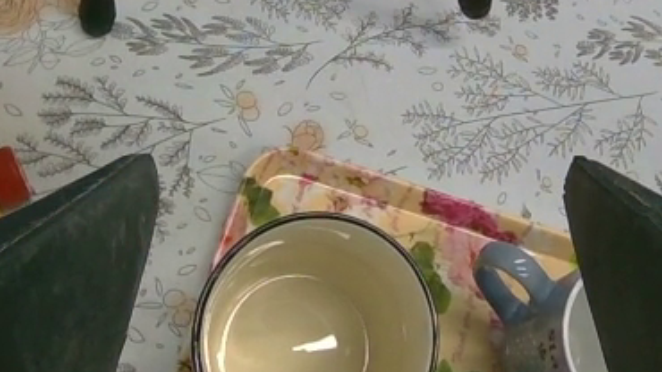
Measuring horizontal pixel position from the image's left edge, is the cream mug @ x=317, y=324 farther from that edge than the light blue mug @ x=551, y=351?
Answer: no
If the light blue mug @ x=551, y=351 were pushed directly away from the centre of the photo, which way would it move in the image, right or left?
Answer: right
